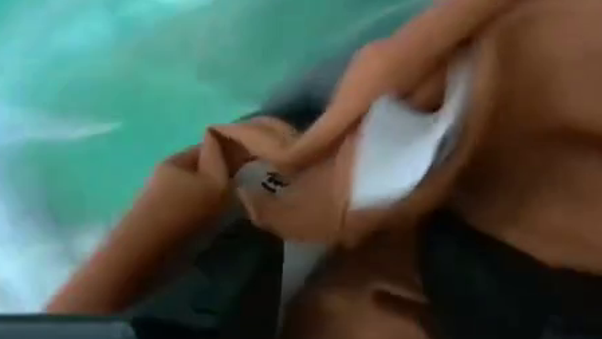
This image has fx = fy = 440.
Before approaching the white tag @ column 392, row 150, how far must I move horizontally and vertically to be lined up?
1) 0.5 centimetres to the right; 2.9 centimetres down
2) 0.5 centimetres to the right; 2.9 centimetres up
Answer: 2)
